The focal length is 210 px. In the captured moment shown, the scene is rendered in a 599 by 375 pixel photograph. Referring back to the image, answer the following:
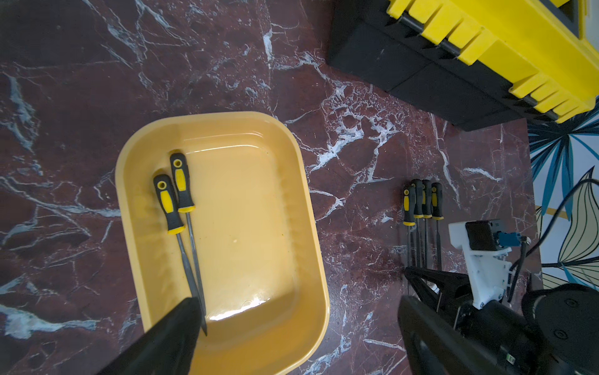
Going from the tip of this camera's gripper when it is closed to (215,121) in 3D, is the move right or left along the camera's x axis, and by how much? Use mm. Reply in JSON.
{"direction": "left", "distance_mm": 81}

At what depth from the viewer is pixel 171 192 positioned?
223mm

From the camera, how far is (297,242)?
0.864 feet

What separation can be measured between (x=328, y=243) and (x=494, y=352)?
0.663 ft

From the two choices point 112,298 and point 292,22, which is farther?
point 292,22

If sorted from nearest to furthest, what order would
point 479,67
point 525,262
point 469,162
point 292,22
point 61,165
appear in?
1. point 61,165
2. point 479,67
3. point 292,22
4. point 469,162
5. point 525,262

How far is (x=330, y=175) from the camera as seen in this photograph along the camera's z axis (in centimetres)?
31.3

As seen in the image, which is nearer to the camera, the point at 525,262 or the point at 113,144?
the point at 113,144

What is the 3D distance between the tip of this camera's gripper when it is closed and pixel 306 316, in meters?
0.18

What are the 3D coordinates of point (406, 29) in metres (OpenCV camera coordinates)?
(0.110, -0.151, 0.215)

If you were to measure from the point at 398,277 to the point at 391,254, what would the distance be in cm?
3.8

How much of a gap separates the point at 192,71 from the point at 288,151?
0.15 metres

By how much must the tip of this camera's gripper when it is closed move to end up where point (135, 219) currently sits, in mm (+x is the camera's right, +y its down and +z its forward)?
(-140, -24, 85)

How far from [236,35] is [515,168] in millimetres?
641

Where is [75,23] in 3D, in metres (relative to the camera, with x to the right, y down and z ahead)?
(-0.232, -0.158, 0.217)

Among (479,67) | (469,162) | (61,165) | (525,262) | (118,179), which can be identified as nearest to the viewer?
(118,179)

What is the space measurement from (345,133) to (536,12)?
21.3 centimetres

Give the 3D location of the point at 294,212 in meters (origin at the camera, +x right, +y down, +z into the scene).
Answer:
(-0.005, 0.030, 0.256)

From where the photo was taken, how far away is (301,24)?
0.31 m

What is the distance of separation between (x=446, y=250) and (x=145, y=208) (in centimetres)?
47.3

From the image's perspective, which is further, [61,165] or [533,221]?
[533,221]

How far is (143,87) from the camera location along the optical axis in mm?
235

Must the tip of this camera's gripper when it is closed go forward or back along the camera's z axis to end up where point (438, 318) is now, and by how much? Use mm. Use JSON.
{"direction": "back", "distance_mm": 18}

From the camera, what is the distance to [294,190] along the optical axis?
0.25 m

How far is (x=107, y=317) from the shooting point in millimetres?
212

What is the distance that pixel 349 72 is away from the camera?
327 mm

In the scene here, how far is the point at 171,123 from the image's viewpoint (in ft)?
0.61
